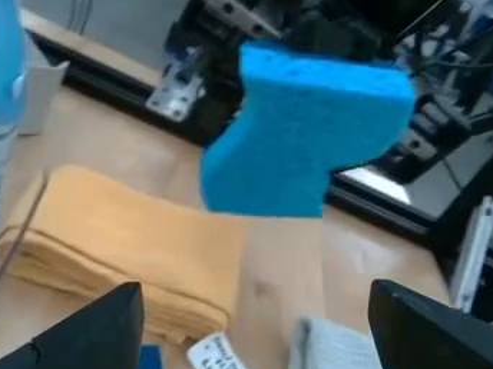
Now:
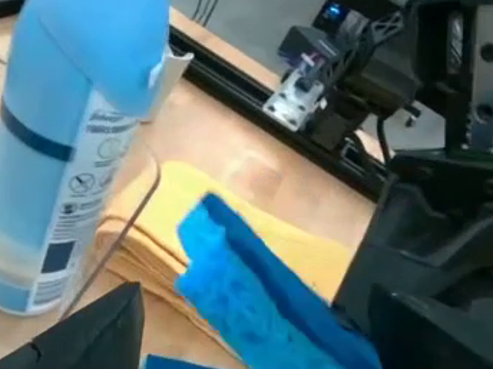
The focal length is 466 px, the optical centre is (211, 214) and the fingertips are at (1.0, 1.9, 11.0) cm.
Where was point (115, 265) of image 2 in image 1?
[23, 270]
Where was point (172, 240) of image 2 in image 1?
[76, 239]
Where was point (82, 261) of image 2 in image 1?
out of view
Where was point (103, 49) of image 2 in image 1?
out of view
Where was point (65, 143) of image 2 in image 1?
out of view
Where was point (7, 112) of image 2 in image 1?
out of view
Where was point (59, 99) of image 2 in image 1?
out of view
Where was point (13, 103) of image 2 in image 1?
out of view
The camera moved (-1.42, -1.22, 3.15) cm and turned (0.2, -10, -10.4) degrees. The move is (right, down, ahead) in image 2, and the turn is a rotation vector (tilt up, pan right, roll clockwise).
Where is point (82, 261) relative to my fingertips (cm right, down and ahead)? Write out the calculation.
Same point in image 1: out of view, so can't triangulate
Depth ≈ 26.1 cm
Right of the camera = (x - centre x) * depth / focal length = (82 - 211) * 26.1 / 466 = -7.2 cm
Down from the camera = (y - centre y) * depth / focal length = (261 - 214) * 26.1 / 466 = 2.6 cm
Offset = (right, down, depth) - fingertips = (-7.2, 2.6, 26.1) - (1.0, 1.9, 11.0) = (-8.2, 0.7, 15.1) cm
If I closed now, would that point be between the fingertips? no
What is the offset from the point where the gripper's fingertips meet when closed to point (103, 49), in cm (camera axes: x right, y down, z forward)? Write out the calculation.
Same point in image 1: out of view, so can't triangulate
Depth ≈ 16.4 cm
Right of the camera = (x - centre x) * depth / focal length = (103 - 211) * 16.4 / 466 = -3.8 cm
Down from the camera = (y - centre y) * depth / focal length = (49 - 214) * 16.4 / 466 = -5.8 cm
Offset = (right, down, depth) - fingertips = (-3.8, -5.8, 16.4) - (1.0, 1.9, 11.0) = (-4.8, -7.7, 5.4) cm
If I closed now, would that point be between the fingertips? no
